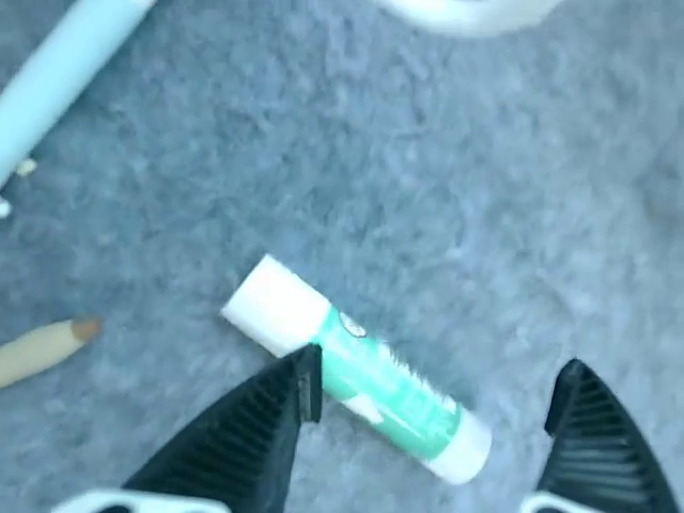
Input: distance the spot at pixel (315, 117) and the spot at pixel (417, 281)
A) 0.05 m
B) 0.10 m
Output: A)
Input: Looking at this photo, what's the depth of the spot at pixel (417, 281)?
A) 0.04 m
B) 0.25 m
C) 0.14 m
D) 0.07 m
Output: C)
Input: Work out how far the spot at pixel (111, 201) is from the camera's viewpoint.
A) 0.52 m
B) 0.12 m
C) 0.25 m
Output: B)
